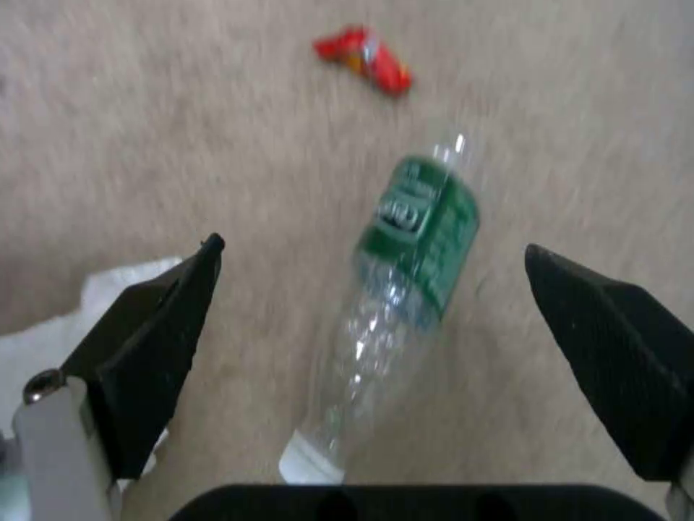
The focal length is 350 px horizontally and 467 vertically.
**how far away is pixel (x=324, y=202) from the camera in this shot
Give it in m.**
0.215 m.

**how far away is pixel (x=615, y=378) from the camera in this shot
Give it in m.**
0.082 m.

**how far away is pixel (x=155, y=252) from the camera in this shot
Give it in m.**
0.200 m.

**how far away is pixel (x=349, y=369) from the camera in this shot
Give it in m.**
0.183 m.

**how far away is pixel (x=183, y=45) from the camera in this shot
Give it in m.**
0.252 m.

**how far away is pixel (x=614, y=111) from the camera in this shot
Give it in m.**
0.248 m.

